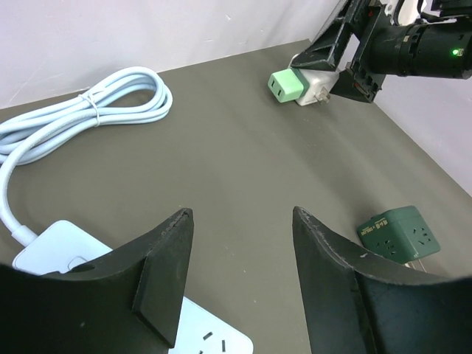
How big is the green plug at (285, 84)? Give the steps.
Physical size: about 4.8 cm
Opposite edges: (273, 94), (301, 74)
Size in pixels = sqrt((301 - 273)^2 + (94 - 74)^2) = 34 px
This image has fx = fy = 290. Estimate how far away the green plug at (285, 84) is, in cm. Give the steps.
Distance = focal length * physical size / size in pixels = 290 * 4.8 / 34 = 40.9 cm
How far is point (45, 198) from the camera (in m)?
0.235
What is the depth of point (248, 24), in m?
0.420
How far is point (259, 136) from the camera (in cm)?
38.1
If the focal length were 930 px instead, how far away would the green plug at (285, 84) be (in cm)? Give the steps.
Distance = focal length * physical size / size in pixels = 930 * 4.8 / 34 = 131.3 cm
